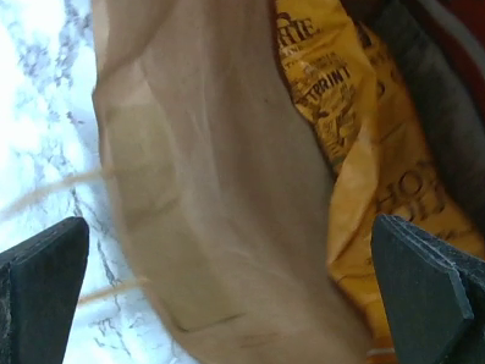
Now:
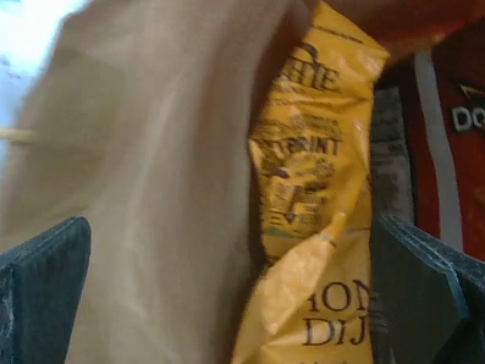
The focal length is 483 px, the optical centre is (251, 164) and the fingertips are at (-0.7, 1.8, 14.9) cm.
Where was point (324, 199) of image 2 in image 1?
[354, 114]
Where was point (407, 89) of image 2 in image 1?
out of view
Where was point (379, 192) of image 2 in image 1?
[426, 86]
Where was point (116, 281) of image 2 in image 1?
[220, 238]
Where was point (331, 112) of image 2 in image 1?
[327, 48]
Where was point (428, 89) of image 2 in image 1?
out of view
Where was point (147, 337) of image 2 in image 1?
[254, 266]
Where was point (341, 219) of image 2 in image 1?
[369, 120]
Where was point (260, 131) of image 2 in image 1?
[295, 93]
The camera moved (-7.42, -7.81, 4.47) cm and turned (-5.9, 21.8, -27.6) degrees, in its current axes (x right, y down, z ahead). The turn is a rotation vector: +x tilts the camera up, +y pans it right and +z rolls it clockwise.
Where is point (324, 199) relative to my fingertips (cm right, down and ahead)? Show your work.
Match in image 1: (354, 114)
Lens distortion: small
With the camera's turn undone = (354, 114) rotated by (5.9, -21.8, 27.6) degrees = (198, 75)
Disparity in x = 198 − 324 = -126 px
Pixels from centre = 198 − 251 = -53 px
Depth = (focal length × move right − pixels from centre × move ahead) / disparity = (483 × (-7.42) − (-53) × 4.47) / (-126) = (-3583.86 − (-236.91)) / (-126) = -3346.95 / (-126) = 26.6 cm
Right of the camera = (x − centre x) × depth / focal length = (324 − 251) × 26.6 / 483 = 4.0 cm
Down from the camera = (y − centre y) × depth / focal length = (199 − 164) × 26.6 / 483 = 1.9 cm
Offset = (right, down, depth) − fingertips = (4.0, 1.9, 26.6) − (-0.7, 1.8, 14.9) = (4.7, 0.1, 11.7) cm
Between the fingers? no
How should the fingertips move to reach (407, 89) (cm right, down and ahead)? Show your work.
Match in image 1: out of view, so can't triangulate
Depth ≈ 32.2 cm
Right of the camera = (x − centre x) × depth / focal length = (407 − 251) × 32.2 / 483 = 10.4 cm
Down from the camera = (y − centre y) × depth / focal length = (89 − 164) × 32.2 / 483 = -5.0 cm
Offset = (right, down, depth) − fingertips = (10.4, -5.0, 32.2) − (-0.7, 1.8, 14.9) = (11.1, -6.8, 17.3) cm
Between the fingers? no
